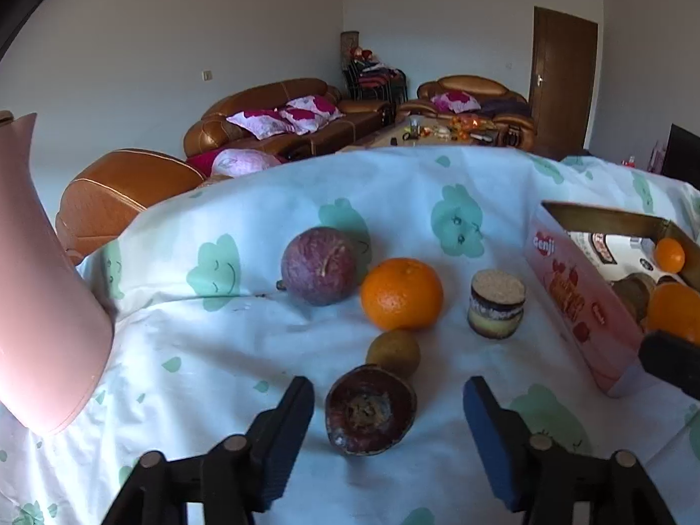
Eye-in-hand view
1. In this frame rotated by 180 degrees, is the dark brown fruit at (370, 411) to the left or right of the round layered cake?
(A) left (B) right
B
2. Starting at the dark brown fruit at (370, 411) in the picture, which direction, left or right, leads horizontally to the round layered cake?
(A) right (B) left
A
